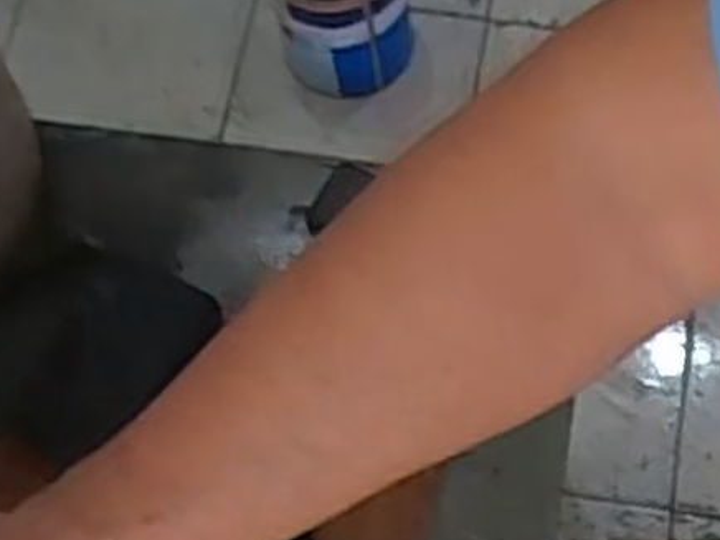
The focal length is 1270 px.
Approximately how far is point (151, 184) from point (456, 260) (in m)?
0.579

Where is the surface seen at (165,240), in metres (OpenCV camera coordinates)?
(-0.127, -0.019, 0.857)

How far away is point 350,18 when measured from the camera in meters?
1.439

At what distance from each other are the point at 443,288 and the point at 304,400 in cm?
5.1

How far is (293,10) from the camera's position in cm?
143.6

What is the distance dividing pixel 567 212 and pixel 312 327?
0.255ft

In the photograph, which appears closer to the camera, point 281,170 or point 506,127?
point 506,127

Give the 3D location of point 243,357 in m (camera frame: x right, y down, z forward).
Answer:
(-0.033, 0.025, 0.361)

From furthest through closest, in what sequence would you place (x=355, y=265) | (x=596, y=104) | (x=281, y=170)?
(x=281, y=170) > (x=355, y=265) > (x=596, y=104)

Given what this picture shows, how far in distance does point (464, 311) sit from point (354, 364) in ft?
0.112

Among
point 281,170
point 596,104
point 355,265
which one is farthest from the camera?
point 281,170

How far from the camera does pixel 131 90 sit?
1.607 meters

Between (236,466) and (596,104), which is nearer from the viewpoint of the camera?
(596,104)

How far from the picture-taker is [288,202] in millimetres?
863

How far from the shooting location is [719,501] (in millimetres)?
1355

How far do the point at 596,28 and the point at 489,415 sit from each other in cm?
10.8

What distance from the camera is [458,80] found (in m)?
1.579

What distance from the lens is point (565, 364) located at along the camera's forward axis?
0.340 metres

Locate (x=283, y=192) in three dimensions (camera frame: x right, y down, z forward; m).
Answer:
(-0.051, -0.052, 0.865)

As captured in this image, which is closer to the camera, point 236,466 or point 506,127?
point 506,127

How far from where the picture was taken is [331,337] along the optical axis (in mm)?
341

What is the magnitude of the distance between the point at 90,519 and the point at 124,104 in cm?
128.6

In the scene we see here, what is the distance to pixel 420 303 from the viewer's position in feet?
1.073
